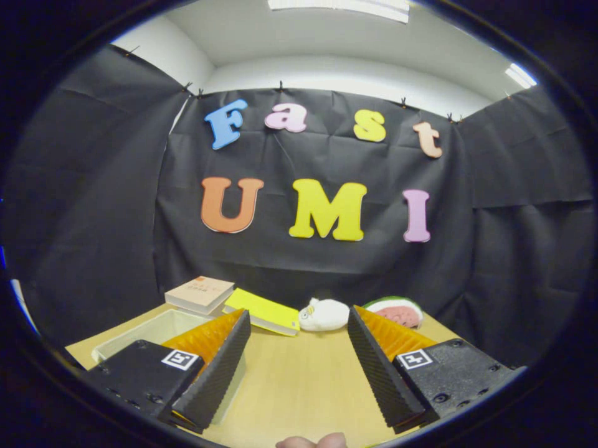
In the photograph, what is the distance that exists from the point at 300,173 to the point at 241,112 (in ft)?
1.89

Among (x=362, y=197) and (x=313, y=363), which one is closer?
(x=313, y=363)

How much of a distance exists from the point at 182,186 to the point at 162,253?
1.411ft

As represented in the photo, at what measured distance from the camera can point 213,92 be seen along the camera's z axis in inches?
38.28

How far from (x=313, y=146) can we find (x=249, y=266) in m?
0.75

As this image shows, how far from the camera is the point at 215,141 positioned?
952mm

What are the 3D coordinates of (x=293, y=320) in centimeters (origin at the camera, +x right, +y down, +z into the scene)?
(-2.1, 37.9, 61.7)

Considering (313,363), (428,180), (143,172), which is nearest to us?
(313,363)

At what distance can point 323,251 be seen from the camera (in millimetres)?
924

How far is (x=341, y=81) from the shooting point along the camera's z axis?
95.7 centimetres

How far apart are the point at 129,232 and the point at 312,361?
1.01 metres

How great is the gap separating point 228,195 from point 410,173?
962 mm

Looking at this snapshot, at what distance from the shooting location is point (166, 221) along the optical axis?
895 millimetres

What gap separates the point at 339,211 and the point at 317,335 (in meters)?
0.63

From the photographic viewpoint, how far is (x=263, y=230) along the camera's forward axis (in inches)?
36.62

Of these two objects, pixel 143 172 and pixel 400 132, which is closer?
pixel 143 172

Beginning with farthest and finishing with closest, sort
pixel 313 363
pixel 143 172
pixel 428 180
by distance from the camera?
pixel 428 180
pixel 143 172
pixel 313 363

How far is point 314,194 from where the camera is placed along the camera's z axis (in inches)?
36.92

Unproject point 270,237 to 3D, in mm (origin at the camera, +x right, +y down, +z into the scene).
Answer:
(-132, 71, 928)

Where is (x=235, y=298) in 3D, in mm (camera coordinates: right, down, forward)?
(-209, 279, 589)

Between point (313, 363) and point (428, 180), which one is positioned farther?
point (428, 180)

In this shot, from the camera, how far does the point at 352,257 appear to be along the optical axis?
92.0 cm

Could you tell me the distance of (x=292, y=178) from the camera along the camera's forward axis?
943mm
